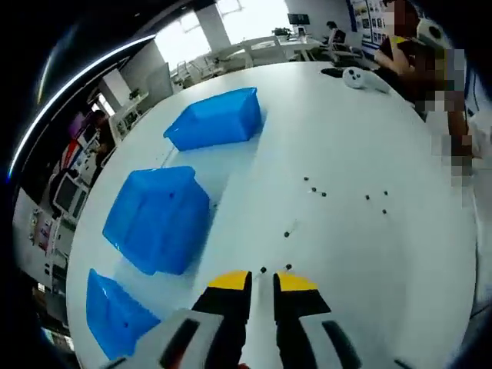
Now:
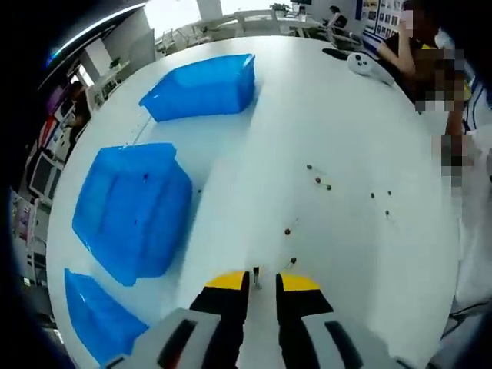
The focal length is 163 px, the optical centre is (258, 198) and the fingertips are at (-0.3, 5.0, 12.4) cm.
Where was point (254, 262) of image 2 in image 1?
[261, 263]
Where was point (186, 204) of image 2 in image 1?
[204, 215]
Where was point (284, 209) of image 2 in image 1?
[286, 216]
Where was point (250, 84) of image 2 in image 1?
[256, 113]
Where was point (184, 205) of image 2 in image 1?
[202, 217]
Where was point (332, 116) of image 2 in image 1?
[329, 132]
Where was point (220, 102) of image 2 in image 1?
[229, 132]
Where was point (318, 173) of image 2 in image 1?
[315, 183]
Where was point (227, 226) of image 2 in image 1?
[238, 233]
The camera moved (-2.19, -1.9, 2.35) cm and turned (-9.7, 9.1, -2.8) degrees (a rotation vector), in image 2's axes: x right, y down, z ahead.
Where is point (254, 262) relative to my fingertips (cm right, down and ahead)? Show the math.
Match in image 1: (261, 263)
Lens distortion: small
Corrected for the turn = (261, 263) rotated by (9.7, -9.1, 2.8) degrees = (233, 233)
Shift in y = 233 - 262 = -29 px
Pixels from centre = 233 - 198 = 35 px
Depth = (focal length * move down - pixels from centre * move ahead) / shift = (163 * (-1.9) - 35 * 2.35) / (-29) = (-309.7 - 82.25) / (-29) = -391.95 / (-29) = 13.5 cm
Right of the camera ≈ -0.4 cm
Down from the camera ≈ 5.6 cm
From the fingertips = (right, down, depth) - fingertips = (-0.4, 5.6, 13.5) - (-0.3, 5.0, 12.4) = (-0.1, 0.6, 1.1) cm
Between the fingers? maybe
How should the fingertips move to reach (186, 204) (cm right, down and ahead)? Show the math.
Match in image 1: (204, 215)
Lens distortion: small
Corrected for the turn = (204, 215) rotated by (9.7, -9.1, 2.8) degrees = (173, 184)
Shift in y = 184 - 204 = -20 px
Pixels from centre = 184 - 198 = -14 px
Depth = (focal length * move down - pixels from centre * move ahead) / shift = (163 * (-1.9) - (-14) * 2.35) / (-20) = (-309.7 - (-32.9)) / (-20) = -276.8 / (-20) = 13.8 cm
Right of the camera ≈ -6.6 cm
Down from the camera ≈ 0.5 cm
From the fingertips = (right, down, depth) - fingertips = (-6.6, 0.5, 13.8) - (-0.3, 5.0, 12.4) = (-6.3, -4.5, 1.4) cm
Between the fingers? no
